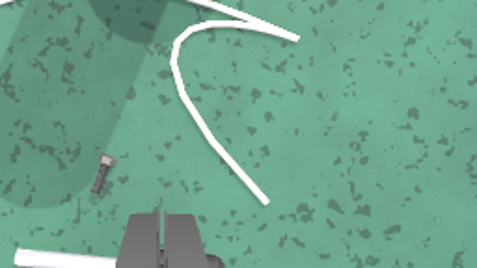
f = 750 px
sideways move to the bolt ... 3 cm left
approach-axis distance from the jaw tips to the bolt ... 19 cm
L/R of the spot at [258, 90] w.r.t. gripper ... right
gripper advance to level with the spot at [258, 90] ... 21 cm
